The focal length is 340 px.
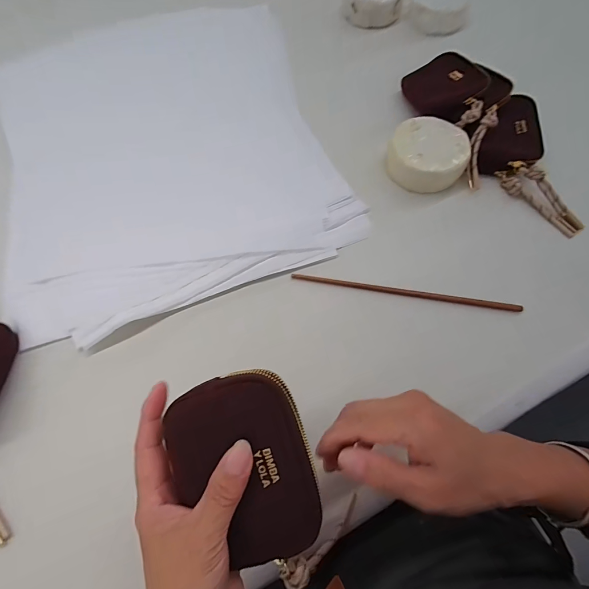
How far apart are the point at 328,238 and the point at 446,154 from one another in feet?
0.569

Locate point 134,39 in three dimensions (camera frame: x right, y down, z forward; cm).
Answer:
(-30.9, -49.3, 64.7)

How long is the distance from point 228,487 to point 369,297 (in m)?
0.251

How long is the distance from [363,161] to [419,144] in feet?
0.231

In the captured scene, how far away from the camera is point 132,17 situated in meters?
0.629

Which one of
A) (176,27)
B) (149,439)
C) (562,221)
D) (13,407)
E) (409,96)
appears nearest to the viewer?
(149,439)

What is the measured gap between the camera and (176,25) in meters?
0.637

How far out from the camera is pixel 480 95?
418 mm

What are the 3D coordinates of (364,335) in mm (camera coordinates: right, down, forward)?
(85, 50, 403)

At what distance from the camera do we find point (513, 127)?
1.428ft

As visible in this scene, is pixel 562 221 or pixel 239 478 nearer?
pixel 239 478

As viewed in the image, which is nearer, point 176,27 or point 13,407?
point 13,407

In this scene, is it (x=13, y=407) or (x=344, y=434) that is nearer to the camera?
(x=344, y=434)

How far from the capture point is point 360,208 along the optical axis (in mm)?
411

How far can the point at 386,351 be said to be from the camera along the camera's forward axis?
1.316ft

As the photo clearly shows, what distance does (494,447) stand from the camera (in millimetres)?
230

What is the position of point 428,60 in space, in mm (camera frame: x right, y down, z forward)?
(193, -337, 484)

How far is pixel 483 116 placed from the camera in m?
0.414

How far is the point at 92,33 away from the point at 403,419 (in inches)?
33.32

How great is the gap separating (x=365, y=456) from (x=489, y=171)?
400mm

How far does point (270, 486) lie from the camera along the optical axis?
0.673 feet

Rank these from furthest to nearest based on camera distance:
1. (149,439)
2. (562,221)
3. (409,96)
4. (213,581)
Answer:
(409,96) > (562,221) > (149,439) > (213,581)
